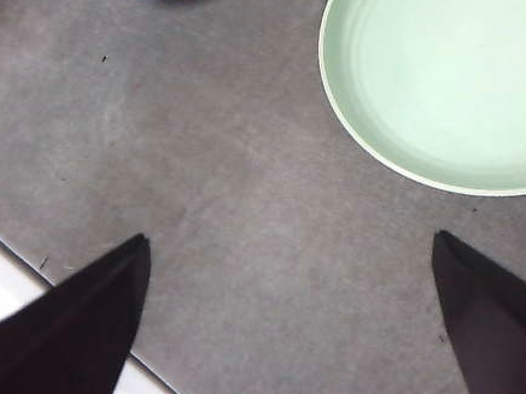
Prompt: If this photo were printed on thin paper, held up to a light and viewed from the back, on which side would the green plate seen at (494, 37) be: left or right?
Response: left

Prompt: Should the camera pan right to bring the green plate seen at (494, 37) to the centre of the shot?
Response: yes

